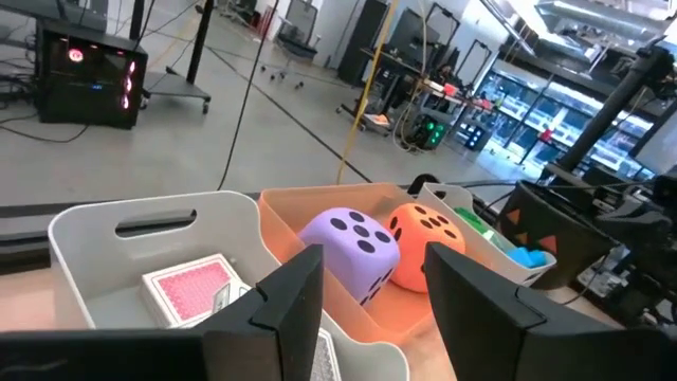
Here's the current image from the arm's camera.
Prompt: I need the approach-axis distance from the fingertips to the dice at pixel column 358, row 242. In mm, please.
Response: 170 mm

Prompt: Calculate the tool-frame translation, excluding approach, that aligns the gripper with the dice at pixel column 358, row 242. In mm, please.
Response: right 4 mm, down 87 mm

